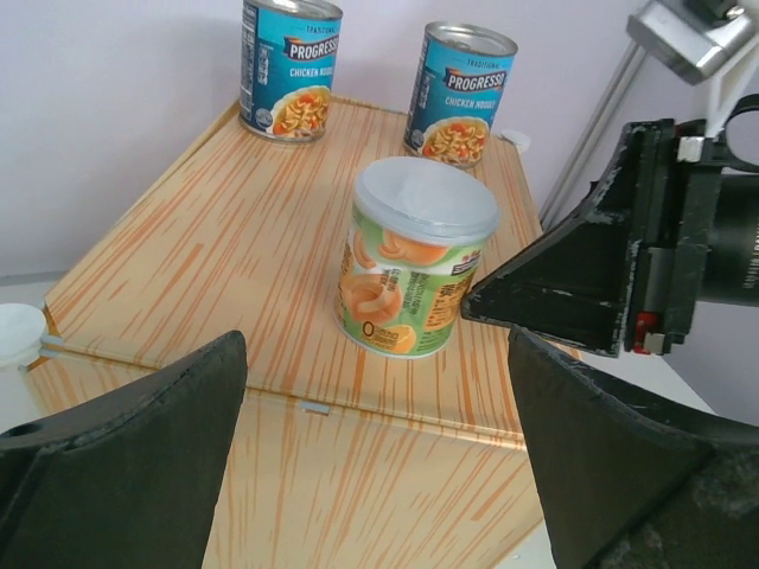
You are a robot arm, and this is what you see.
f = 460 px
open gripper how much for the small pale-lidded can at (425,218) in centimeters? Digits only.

6.5

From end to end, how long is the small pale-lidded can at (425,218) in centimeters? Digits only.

10.7

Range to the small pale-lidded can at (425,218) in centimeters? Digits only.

20.4

